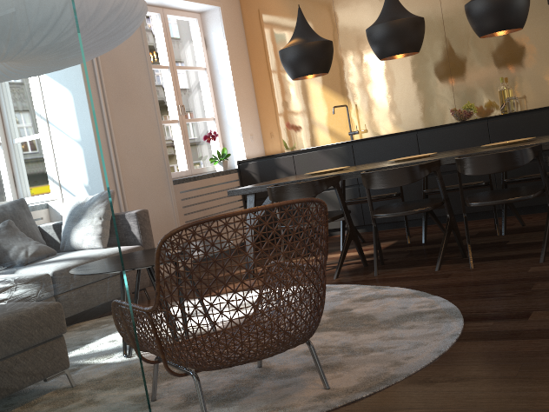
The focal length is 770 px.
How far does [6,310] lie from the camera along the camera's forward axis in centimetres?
189

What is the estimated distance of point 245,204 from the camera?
315 inches

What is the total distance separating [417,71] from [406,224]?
2.12m

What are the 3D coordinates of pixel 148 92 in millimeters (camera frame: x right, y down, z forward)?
(-1110, -999, 6783)

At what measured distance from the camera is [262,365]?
3221 mm

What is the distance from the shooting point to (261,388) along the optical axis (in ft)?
9.53

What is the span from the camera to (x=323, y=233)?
272cm

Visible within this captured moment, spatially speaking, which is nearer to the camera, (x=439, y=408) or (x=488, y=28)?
(x=439, y=408)

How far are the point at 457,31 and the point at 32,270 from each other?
641cm

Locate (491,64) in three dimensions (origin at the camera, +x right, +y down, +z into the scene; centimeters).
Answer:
(203, -132, 742)

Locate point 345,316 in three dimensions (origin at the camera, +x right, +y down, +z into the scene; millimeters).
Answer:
(358, 563, 3904)

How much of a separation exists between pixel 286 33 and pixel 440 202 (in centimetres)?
391

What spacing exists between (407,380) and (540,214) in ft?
14.2

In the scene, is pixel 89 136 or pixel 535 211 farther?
pixel 535 211

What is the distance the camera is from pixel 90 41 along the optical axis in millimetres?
3256

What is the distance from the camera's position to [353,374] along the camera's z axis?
290 centimetres

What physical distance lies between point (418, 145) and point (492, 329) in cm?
402

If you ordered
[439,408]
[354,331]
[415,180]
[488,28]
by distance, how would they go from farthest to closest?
1. [488,28]
2. [415,180]
3. [354,331]
4. [439,408]

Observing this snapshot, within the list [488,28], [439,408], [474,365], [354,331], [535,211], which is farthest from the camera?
[535,211]

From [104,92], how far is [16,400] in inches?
179

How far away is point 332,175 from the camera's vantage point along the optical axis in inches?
208

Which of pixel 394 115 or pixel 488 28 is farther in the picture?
pixel 394 115

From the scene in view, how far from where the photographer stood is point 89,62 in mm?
6107
